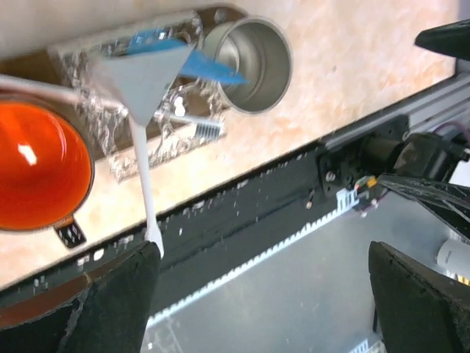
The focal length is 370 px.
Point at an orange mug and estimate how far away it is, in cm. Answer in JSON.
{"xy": [13, 164], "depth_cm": 29.4}
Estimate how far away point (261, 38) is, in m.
0.324
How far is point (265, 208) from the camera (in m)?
0.507
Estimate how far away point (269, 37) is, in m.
0.316
